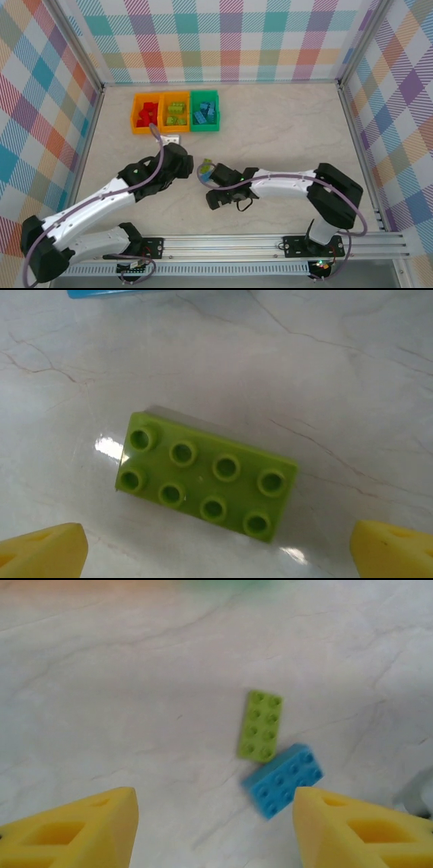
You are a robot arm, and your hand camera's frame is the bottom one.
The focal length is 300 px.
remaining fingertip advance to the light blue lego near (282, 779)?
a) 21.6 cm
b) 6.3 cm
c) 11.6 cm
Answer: c)
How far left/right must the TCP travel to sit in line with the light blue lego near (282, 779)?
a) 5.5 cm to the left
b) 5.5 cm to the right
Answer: b)
